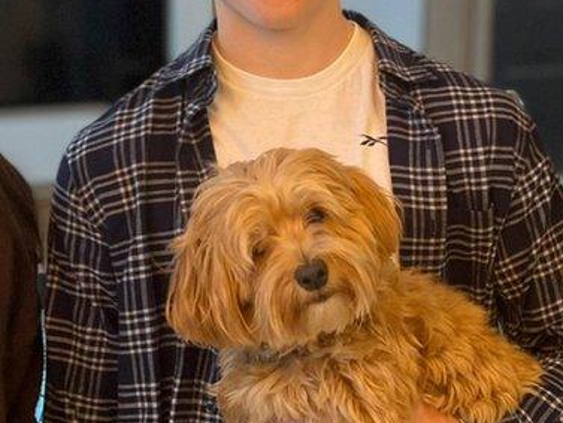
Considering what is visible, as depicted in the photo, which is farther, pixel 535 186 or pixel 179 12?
pixel 179 12

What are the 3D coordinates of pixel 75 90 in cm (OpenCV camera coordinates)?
(-143, -84, 727)

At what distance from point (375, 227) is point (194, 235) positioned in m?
0.24

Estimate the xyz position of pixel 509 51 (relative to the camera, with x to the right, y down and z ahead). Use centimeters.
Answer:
(169, -118, 773)

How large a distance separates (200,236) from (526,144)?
524 mm

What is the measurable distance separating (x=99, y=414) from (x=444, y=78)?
73cm

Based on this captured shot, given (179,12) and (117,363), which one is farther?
(179,12)

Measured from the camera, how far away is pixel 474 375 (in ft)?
4.89

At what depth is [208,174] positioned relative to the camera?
156cm

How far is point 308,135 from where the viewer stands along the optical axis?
1602mm

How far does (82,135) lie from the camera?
163 centimetres

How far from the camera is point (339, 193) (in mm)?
1406

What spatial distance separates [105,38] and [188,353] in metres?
5.92

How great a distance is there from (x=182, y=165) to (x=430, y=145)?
370mm

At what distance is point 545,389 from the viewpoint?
1.50 meters

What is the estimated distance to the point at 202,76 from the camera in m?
1.60

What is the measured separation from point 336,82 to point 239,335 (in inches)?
17.1

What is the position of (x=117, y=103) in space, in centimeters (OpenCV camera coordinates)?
(-26, -17, 167)

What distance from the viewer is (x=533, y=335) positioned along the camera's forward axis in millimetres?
1642

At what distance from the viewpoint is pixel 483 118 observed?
1576 millimetres
